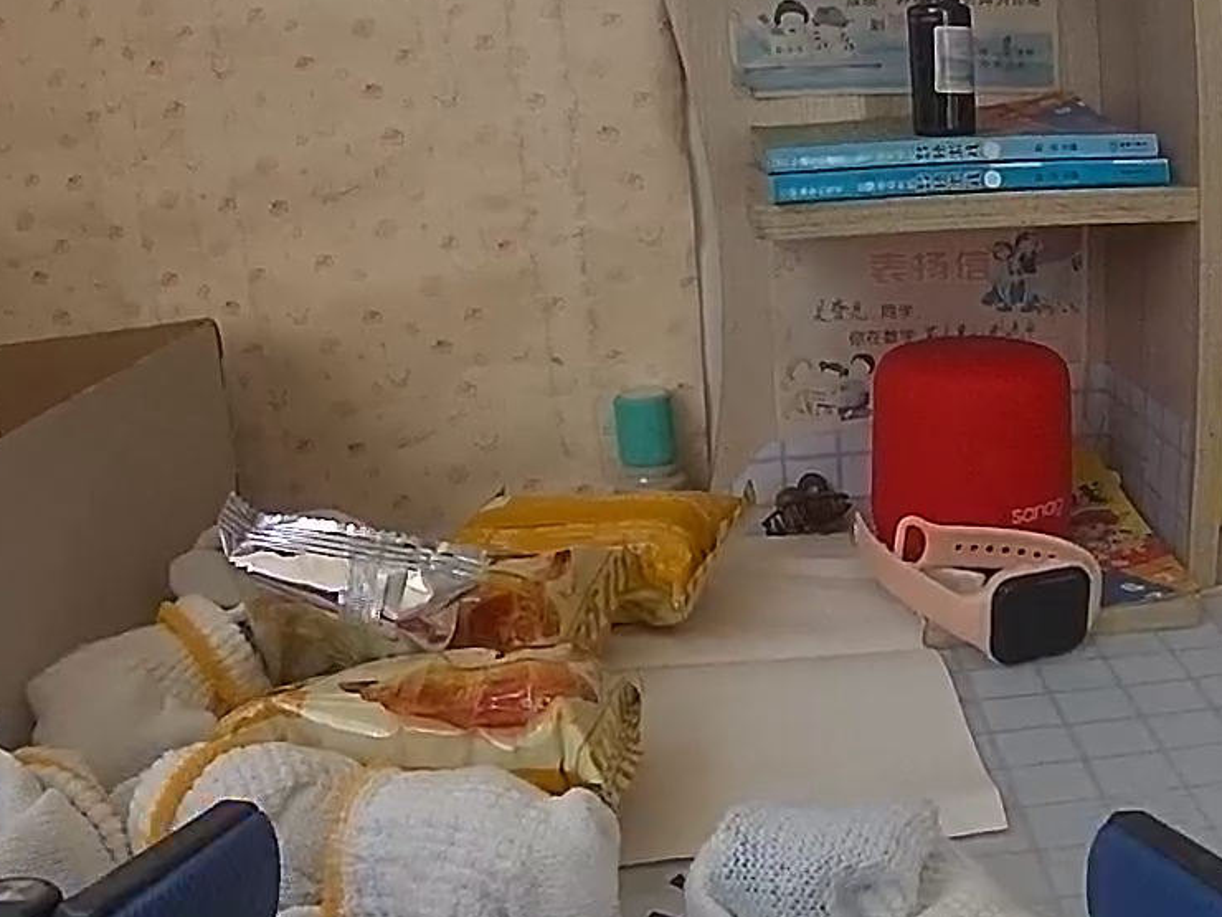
If one sentence says the pink smartwatch is not left of centre and another says the pink smartwatch is not right of centre, which sentence is wrong, the second or the first?
the second
Rotating the picture 90 degrees counterclockwise, which would sit farther left, the pink smartwatch or the dark bottle at (940,23)?
the dark bottle
